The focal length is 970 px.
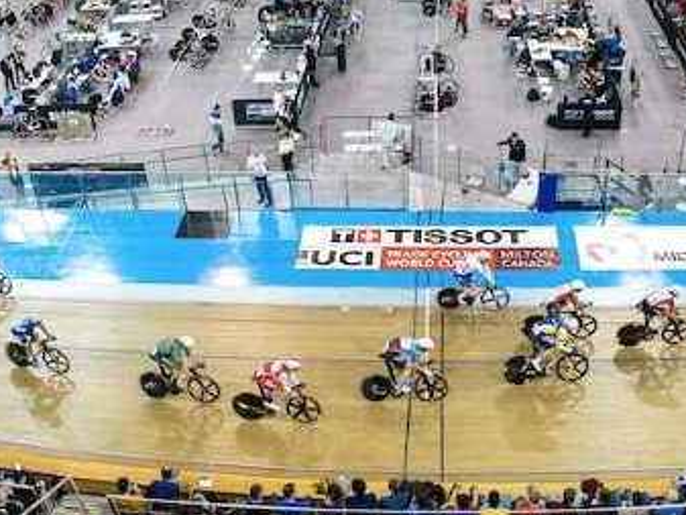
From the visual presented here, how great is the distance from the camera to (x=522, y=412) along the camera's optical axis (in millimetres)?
14052

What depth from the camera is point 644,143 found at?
24.3 meters

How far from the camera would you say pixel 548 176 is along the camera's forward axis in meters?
18.8

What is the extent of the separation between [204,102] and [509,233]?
12755 mm

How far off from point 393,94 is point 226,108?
4611 mm

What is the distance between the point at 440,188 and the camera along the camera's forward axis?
70.1 ft

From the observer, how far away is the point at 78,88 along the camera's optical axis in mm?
27067

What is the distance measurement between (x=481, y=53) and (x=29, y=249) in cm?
1616

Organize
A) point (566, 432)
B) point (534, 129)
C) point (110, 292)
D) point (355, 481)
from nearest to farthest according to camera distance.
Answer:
point (355, 481), point (566, 432), point (110, 292), point (534, 129)

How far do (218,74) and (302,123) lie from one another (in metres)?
4.38

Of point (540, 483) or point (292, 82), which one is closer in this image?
point (540, 483)

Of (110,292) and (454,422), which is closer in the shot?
(454,422)

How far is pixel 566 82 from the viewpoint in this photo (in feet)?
89.6

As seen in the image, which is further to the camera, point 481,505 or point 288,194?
point 288,194

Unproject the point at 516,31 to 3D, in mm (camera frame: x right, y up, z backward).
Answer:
(5373, 6955, -29609)

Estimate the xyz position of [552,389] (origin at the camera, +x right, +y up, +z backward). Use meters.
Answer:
(3.16, -1.98, -14.37)

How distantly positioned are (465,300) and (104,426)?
5.89 meters

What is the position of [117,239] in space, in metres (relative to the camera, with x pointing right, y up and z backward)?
(-4.09, 0.34, -18.26)

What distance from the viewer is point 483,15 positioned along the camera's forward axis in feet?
104

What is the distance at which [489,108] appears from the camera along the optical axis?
2623 centimetres

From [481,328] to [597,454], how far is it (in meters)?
3.12

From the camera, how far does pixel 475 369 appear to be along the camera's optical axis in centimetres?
1484

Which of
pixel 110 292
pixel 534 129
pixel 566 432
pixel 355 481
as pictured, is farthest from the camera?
pixel 534 129
